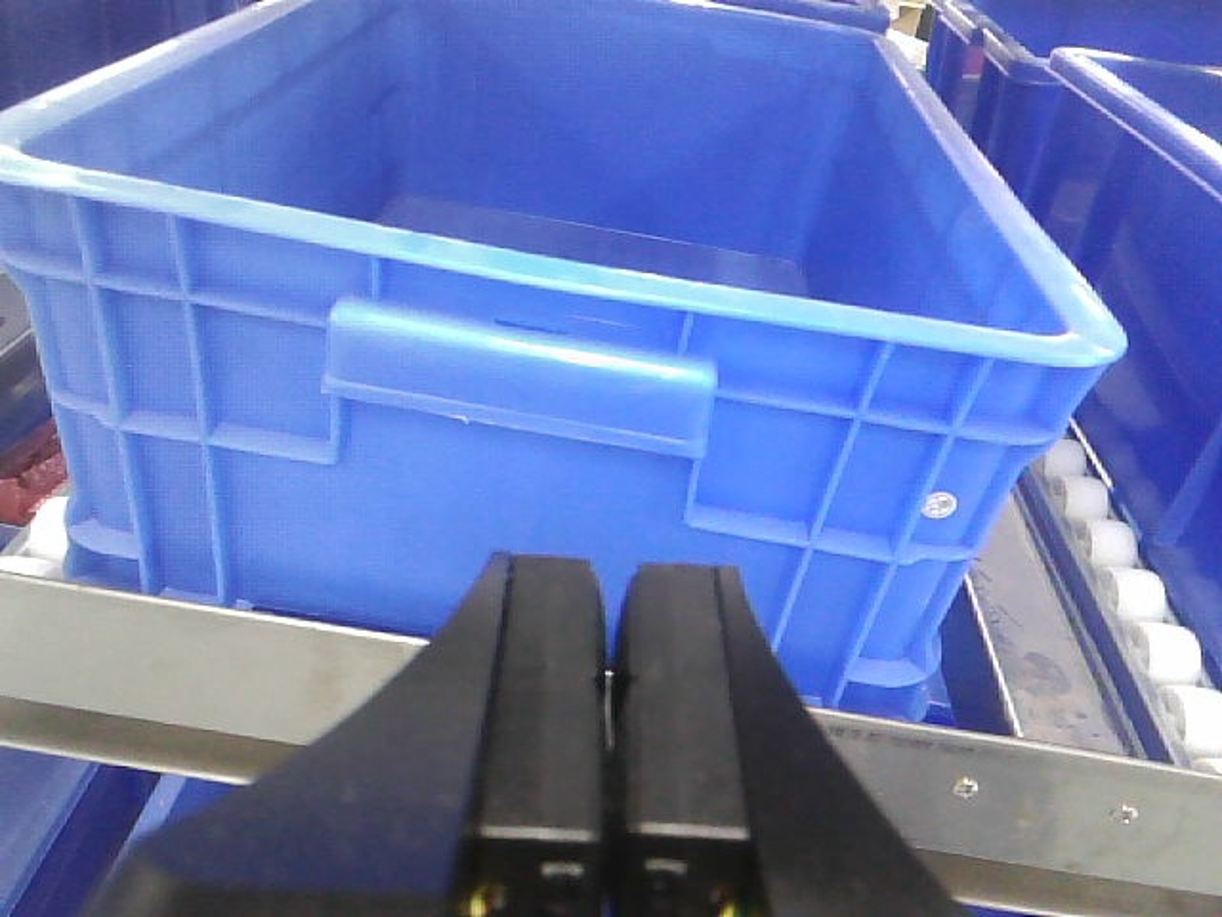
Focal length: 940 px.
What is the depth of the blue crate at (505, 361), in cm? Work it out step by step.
True size ≈ 31.4 cm
Endpoints: (42, 361), (1116, 361)
Size in pixels = 1116 - 42 = 1074 px
Depth = focal length * true size / size in pixels = 940 * 31.4 / 1074 = 27.5 cm
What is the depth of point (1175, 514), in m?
0.448
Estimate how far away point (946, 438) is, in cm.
26.8
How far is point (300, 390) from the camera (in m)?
0.285
